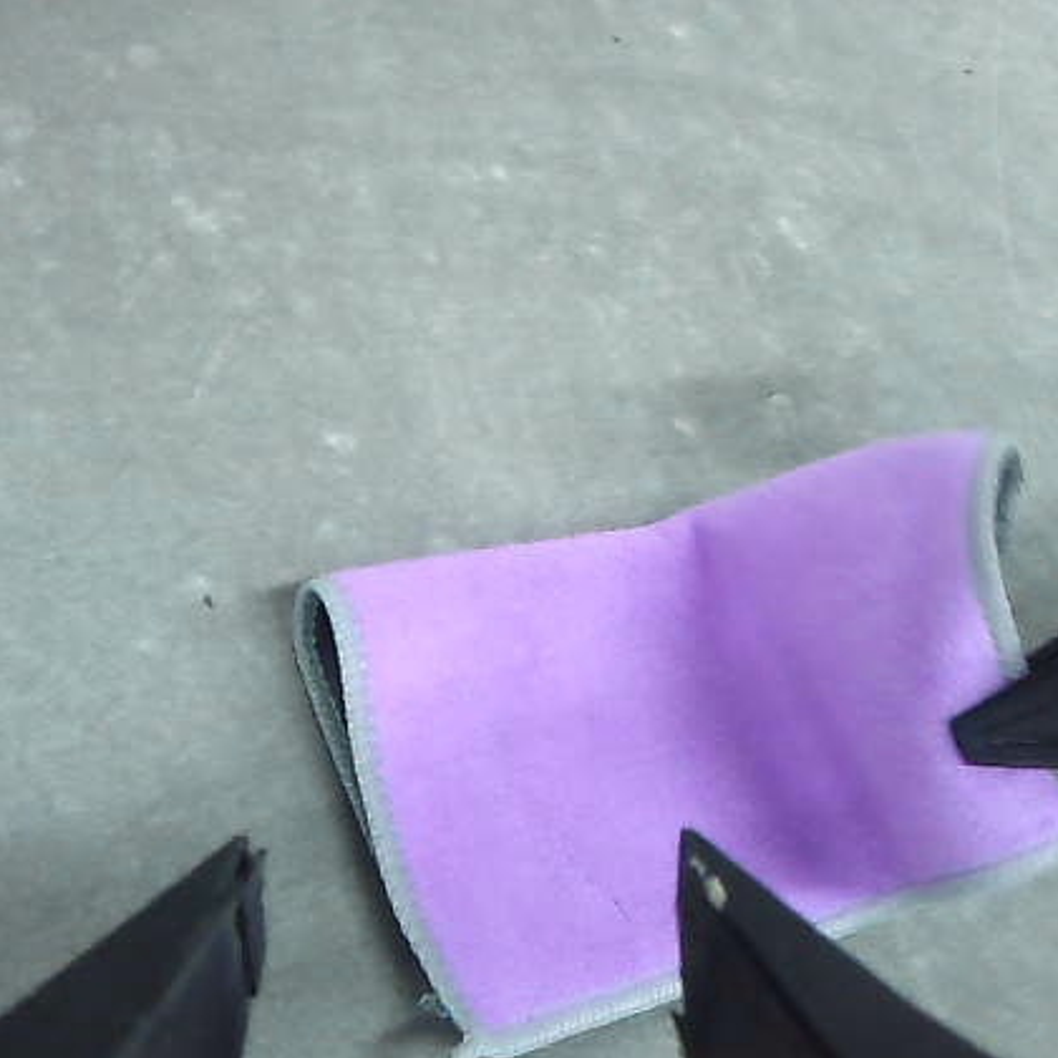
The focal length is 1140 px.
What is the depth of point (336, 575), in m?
0.299
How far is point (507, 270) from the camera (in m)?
0.409
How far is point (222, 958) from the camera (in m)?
0.106
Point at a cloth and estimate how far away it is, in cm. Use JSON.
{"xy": [744, 668], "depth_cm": 33.2}
